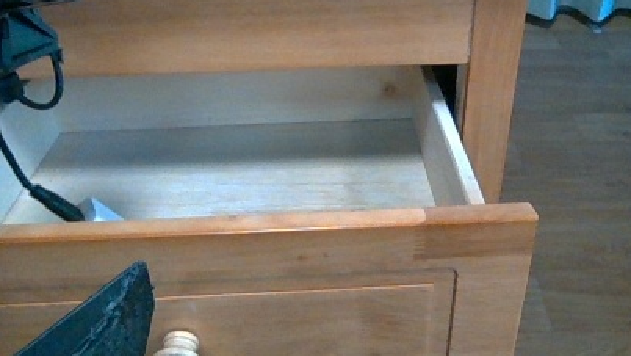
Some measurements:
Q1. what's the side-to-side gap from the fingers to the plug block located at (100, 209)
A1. 7.2 inches to the left

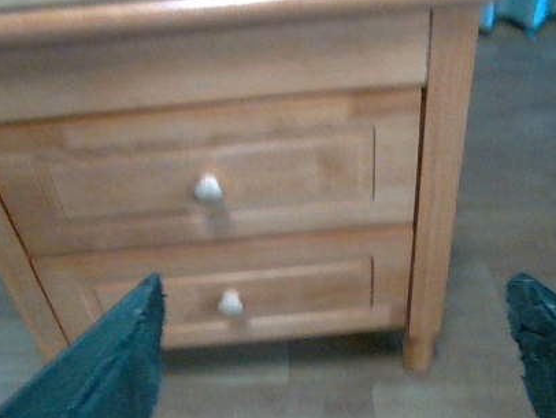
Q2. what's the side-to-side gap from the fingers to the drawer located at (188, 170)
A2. 3.6 inches to the left

